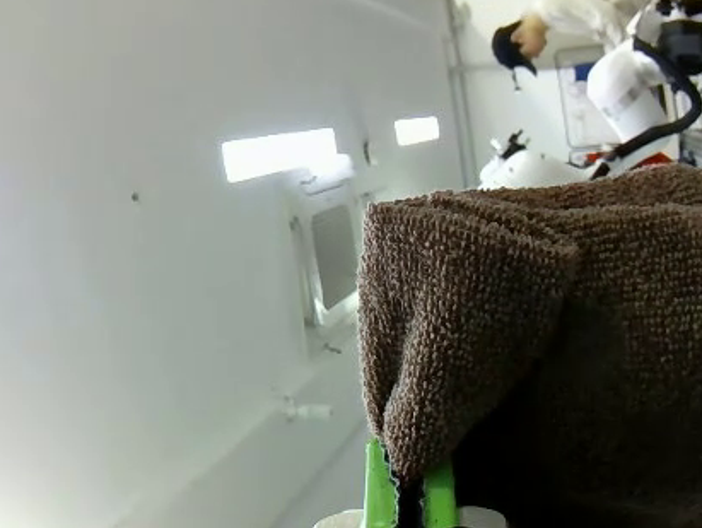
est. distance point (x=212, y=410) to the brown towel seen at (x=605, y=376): 2.36 m
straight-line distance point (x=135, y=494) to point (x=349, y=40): 2.88 m
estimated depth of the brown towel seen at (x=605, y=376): 0.12 m
